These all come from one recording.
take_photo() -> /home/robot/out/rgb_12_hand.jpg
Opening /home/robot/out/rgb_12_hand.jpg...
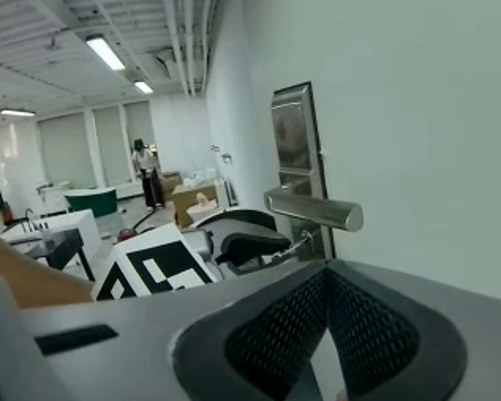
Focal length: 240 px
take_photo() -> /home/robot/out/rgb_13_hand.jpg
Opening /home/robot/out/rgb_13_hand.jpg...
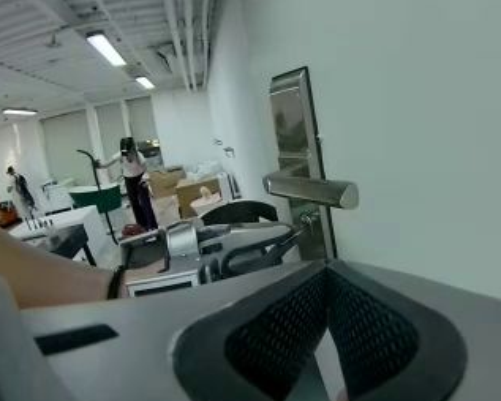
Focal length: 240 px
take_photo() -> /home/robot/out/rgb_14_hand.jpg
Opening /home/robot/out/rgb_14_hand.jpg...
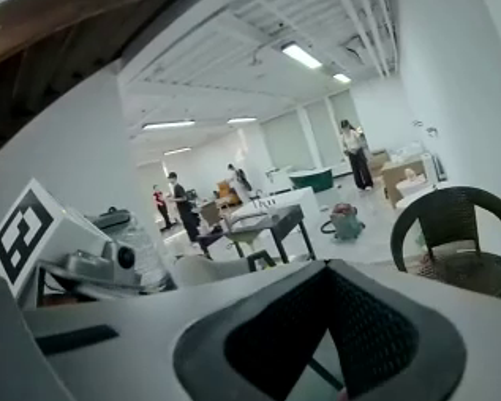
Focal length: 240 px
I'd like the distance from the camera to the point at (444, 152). 199 centimeters.
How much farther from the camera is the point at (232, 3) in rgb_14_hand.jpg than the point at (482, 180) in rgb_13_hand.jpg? 150 centimeters.
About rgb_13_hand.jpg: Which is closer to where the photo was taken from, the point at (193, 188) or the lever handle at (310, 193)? The lever handle at (310, 193).
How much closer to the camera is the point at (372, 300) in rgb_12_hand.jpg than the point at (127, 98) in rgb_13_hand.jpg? 455 centimeters.
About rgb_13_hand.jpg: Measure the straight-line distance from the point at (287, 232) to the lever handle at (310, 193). 8 centimeters.
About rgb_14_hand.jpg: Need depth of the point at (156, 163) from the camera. 475 centimeters.
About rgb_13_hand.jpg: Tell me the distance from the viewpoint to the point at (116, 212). 476 centimeters.
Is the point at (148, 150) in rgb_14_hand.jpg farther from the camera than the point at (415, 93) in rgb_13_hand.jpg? Yes.
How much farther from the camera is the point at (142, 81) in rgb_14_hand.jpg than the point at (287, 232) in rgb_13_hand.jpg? 253 centimeters.
